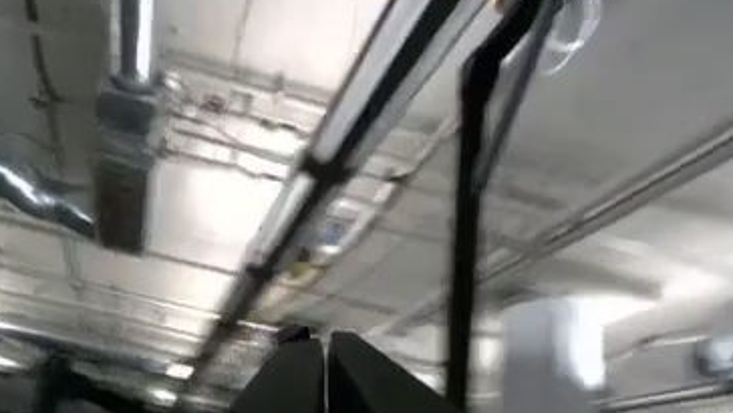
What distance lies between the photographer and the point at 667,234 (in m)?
2.967

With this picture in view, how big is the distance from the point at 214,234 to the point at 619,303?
2.239 m

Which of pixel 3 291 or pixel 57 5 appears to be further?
pixel 3 291

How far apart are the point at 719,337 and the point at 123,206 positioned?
3.222m

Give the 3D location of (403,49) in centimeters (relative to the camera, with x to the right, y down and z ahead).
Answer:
(9.2, -42.1, 182.0)

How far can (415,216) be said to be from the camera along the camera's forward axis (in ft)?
10.725

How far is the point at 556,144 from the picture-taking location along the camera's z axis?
2.658 m

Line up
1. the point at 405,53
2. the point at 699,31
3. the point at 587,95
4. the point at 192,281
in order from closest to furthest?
1. the point at 405,53
2. the point at 699,31
3. the point at 587,95
4. the point at 192,281

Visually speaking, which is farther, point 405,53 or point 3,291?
point 3,291

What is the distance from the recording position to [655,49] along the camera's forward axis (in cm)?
214.7

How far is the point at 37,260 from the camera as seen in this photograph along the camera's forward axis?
4.121 meters

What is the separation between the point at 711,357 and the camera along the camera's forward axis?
12.795ft

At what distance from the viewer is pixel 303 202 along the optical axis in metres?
2.596

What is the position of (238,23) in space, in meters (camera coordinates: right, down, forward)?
(-0.489, -0.692, 2.463)

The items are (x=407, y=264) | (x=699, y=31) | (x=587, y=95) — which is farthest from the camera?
(x=407, y=264)

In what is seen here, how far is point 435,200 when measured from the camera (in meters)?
3.147

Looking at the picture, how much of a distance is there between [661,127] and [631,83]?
25.1cm

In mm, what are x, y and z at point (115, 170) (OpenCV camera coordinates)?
(-1184, -173, 2957)

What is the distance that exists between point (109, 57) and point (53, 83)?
1.636 feet

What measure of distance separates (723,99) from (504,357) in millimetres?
2185

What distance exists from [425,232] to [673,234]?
3.533 feet

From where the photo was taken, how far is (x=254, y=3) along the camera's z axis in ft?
7.797

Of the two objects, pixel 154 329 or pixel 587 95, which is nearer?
pixel 587 95
